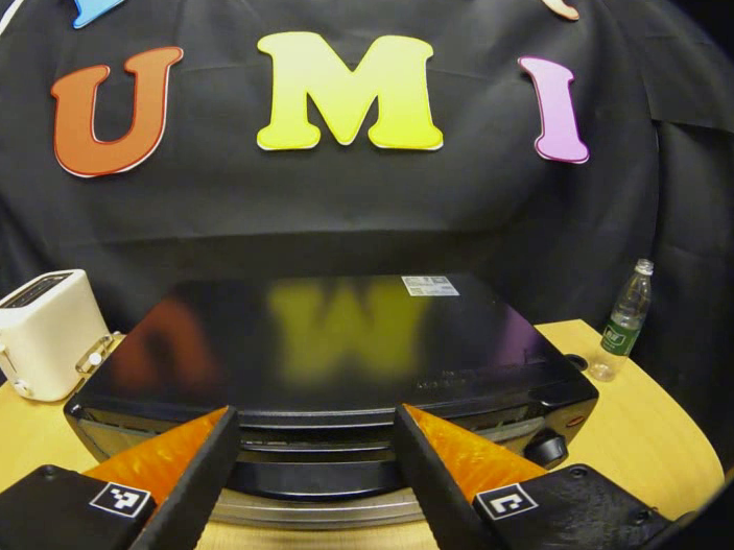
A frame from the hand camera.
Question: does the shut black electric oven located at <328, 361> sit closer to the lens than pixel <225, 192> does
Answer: Yes.

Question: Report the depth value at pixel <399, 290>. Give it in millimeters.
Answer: 295mm.

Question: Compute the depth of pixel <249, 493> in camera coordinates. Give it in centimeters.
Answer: 13.3cm.

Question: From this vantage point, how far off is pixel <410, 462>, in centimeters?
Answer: 11.1cm.

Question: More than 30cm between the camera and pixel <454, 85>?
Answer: Yes.

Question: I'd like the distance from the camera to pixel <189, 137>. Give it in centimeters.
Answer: 50.2cm.

